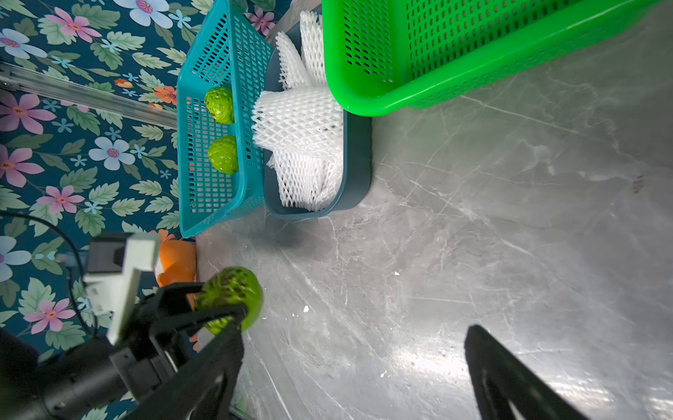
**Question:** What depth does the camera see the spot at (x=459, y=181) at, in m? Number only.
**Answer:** 0.24

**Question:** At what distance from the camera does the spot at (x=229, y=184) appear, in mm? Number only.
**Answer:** 540

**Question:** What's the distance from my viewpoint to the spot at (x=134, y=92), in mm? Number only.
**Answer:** 637

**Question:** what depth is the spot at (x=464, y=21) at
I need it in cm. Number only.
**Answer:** 24

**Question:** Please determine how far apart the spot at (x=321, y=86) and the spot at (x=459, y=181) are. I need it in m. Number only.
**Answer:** 0.19

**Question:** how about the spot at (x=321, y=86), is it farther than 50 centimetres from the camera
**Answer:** Nope

